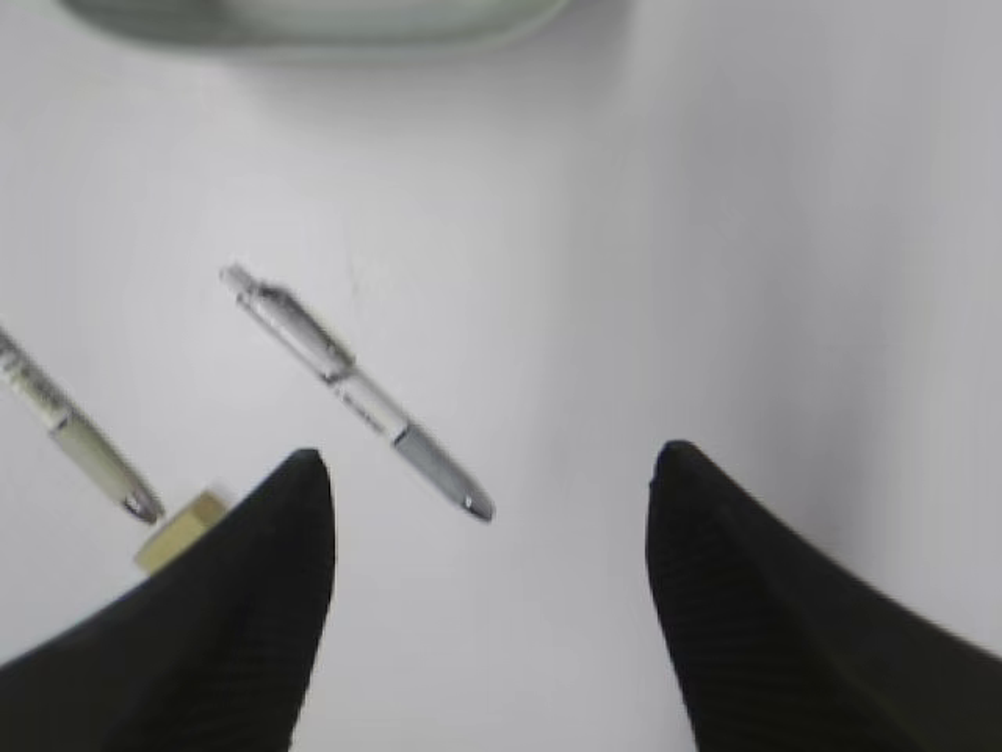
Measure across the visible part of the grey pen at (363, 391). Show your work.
Real size ≈ 14.4 cm
Endpoints: (230, 266), (493, 513)
Size in the image = sqrt((493 - 230)^2 + (513 - 266)^2) = 361 px
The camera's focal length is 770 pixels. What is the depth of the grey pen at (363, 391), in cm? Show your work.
Distance = focal length * real size / size in the image = 770 * 14.4 / 361 = 30.7 cm
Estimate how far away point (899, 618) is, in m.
0.075
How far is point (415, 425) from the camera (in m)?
0.311
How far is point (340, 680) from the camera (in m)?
0.342
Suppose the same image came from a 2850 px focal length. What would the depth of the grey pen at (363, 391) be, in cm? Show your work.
Distance = focal length * real size / size in the image = 2850 * 14.4 / 361 = 113.7 cm
